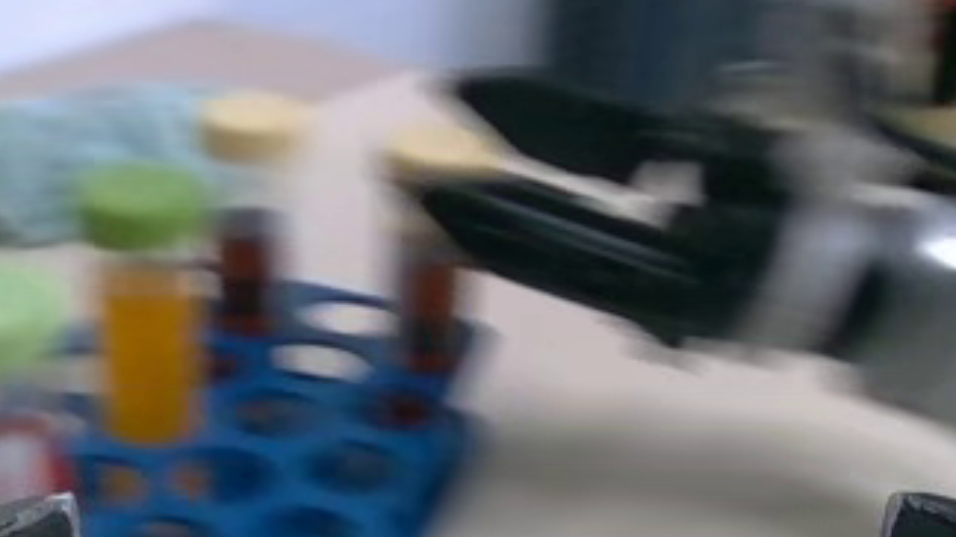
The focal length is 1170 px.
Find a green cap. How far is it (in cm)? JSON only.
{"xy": [137, 208], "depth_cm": 29.7}
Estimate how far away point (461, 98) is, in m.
0.376
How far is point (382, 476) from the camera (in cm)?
34.2
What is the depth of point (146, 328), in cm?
31.9
